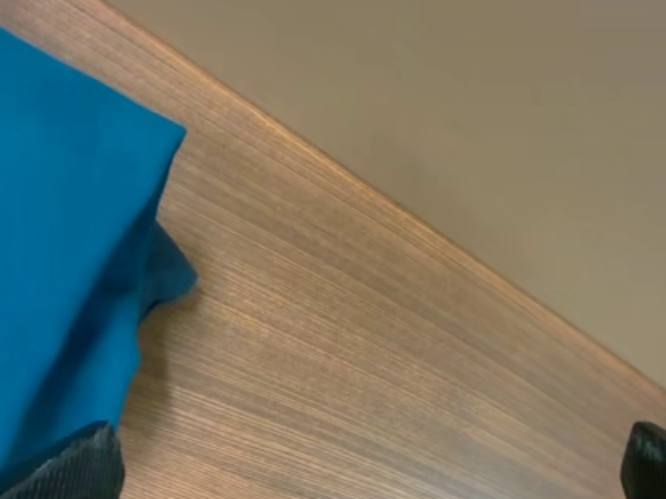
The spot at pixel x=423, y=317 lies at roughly 47.8 cm from the camera.
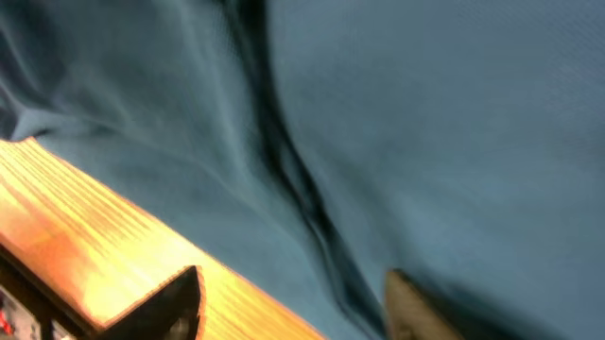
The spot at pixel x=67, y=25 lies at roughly 16.2 cm from the camera.
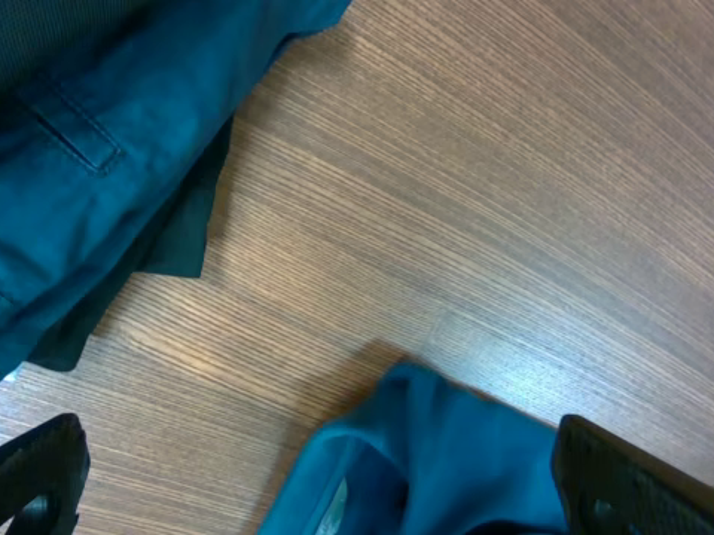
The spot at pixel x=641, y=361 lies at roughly 36.3 cm from the camera.
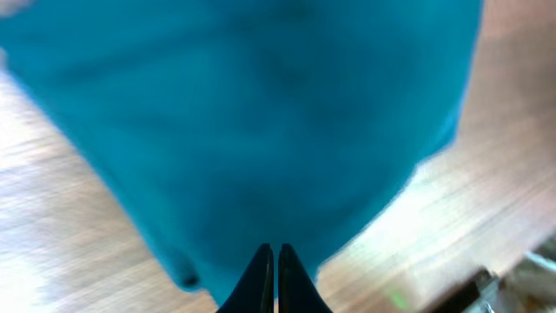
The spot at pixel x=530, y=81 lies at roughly 33.6 cm from the camera.
